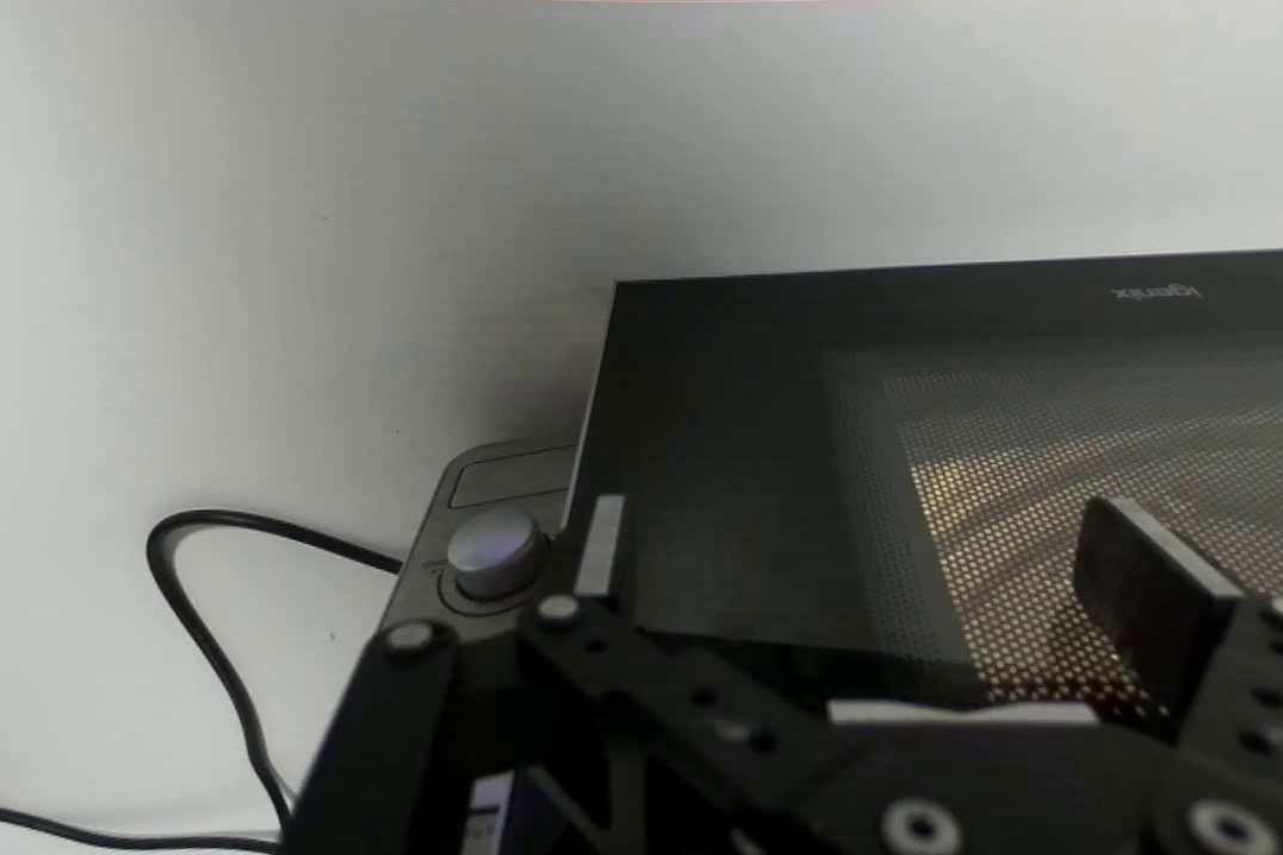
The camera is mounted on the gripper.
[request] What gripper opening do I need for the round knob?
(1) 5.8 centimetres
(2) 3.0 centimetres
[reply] 2
